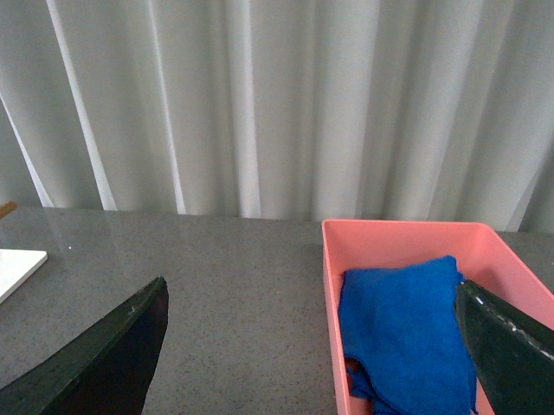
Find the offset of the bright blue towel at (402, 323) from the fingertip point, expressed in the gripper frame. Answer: right 0.142 metres / down 0.254 metres / forward 0.215 metres
